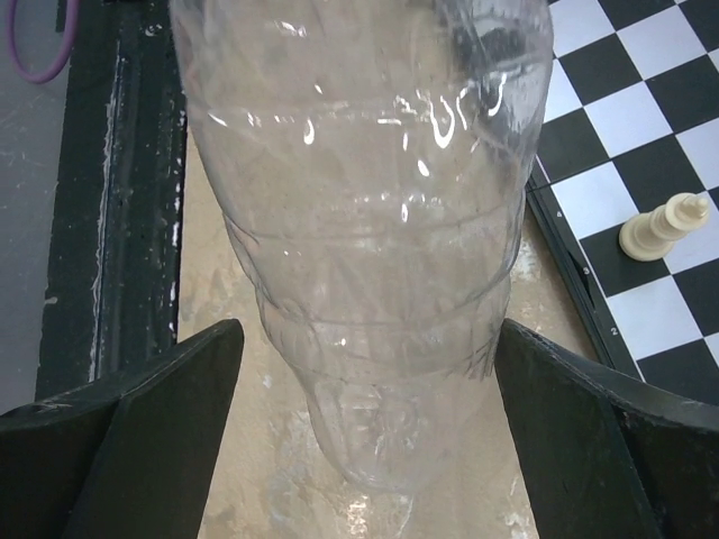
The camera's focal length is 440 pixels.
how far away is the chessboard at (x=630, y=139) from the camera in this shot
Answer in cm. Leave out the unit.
24.8

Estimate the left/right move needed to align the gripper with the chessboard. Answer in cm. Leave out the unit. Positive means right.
15.0

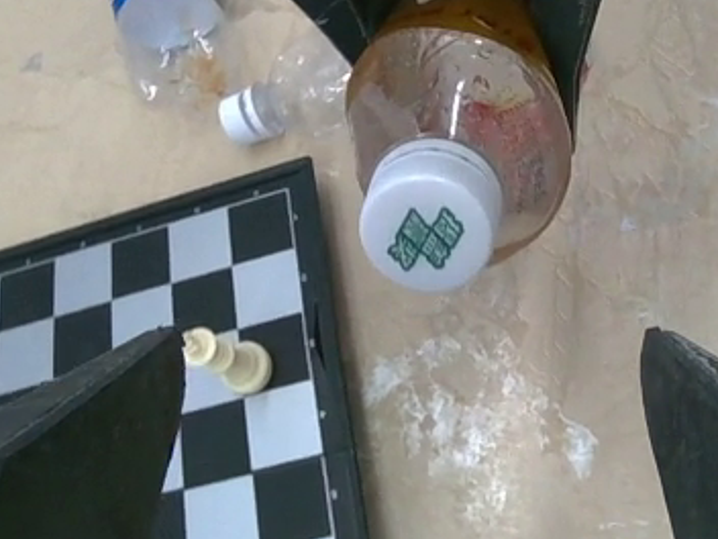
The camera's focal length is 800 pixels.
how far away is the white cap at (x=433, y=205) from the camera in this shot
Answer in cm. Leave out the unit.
16.4

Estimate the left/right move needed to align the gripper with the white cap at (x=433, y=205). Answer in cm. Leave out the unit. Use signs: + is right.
0.4

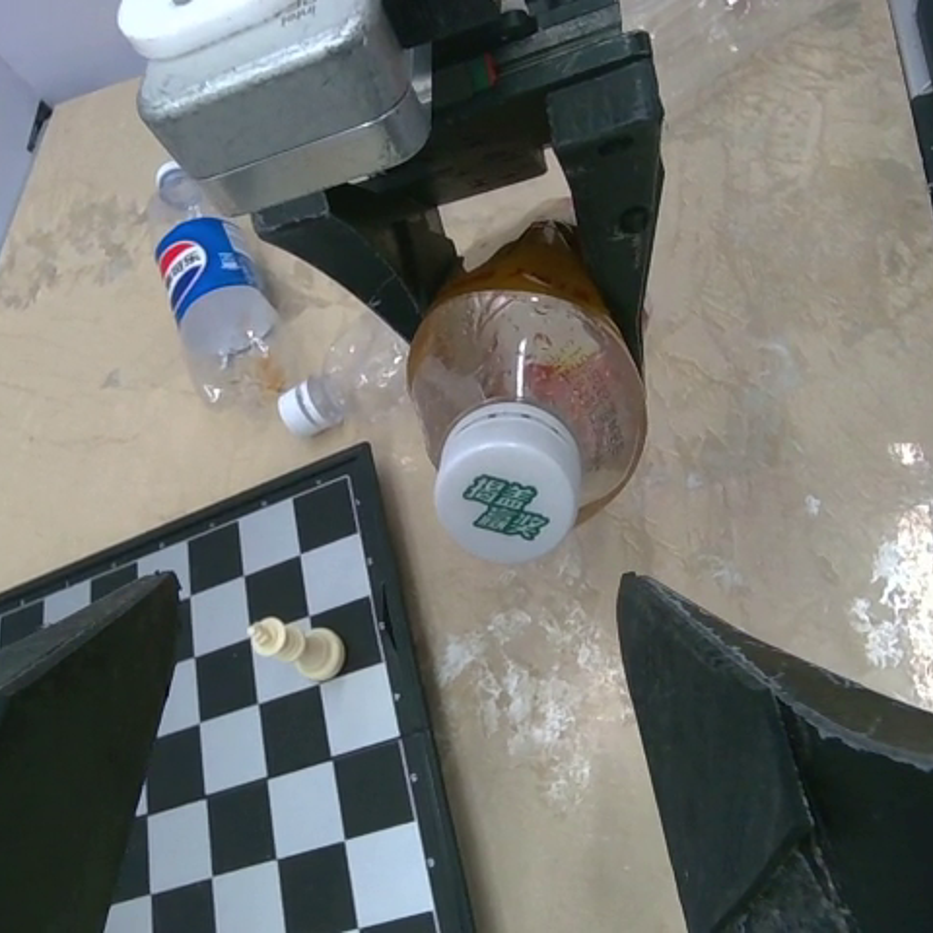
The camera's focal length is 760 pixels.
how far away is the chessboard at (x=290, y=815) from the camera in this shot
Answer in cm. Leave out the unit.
35.2

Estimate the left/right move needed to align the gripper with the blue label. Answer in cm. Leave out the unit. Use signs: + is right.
-14.0

